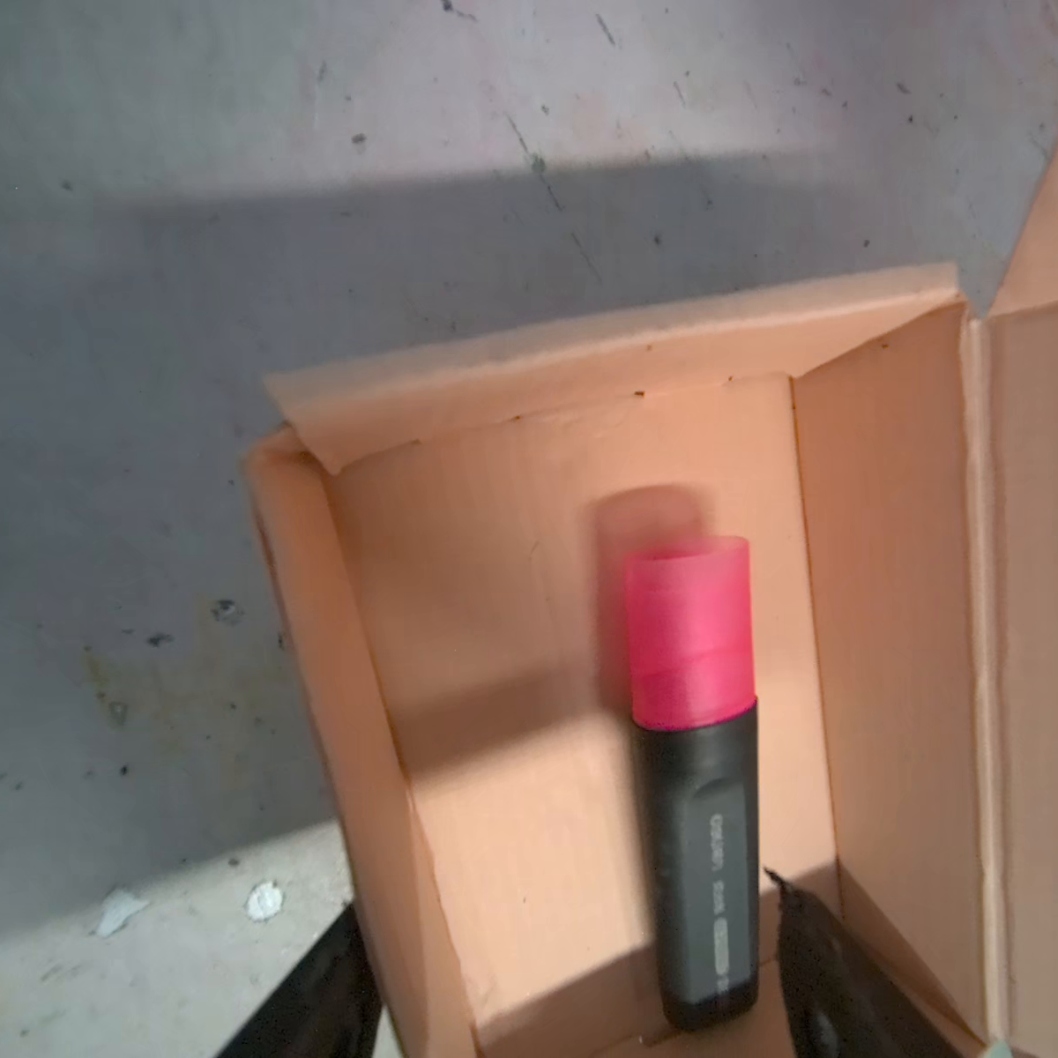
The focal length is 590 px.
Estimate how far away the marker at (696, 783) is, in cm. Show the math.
Real size ~ 2.3 cm
Edges: (643, 786), (756, 781)
Size in pixels = sqrt((756 - 643)**2 + (786 - 781)**2) = 113 px
Depth = focal length * real size / size in pixels = 590 * 2.3 / 113 = 12.0 cm
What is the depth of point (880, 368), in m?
0.113
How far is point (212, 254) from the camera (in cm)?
9.5
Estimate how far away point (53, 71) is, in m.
0.086
